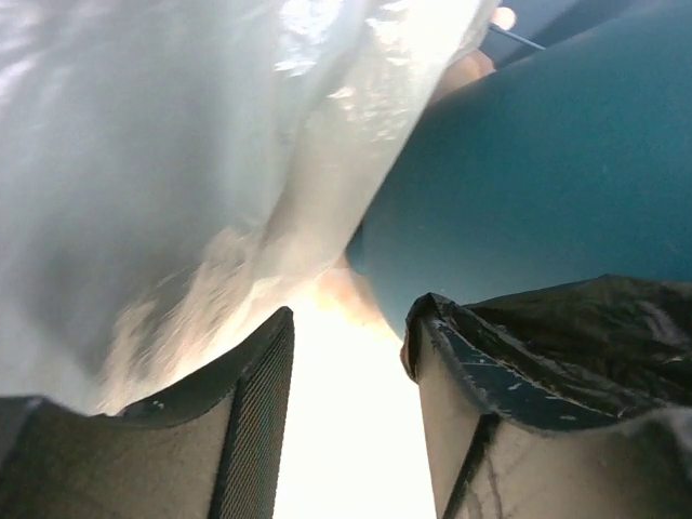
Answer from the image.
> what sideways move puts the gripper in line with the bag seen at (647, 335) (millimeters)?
Something like 72 millimeters right.
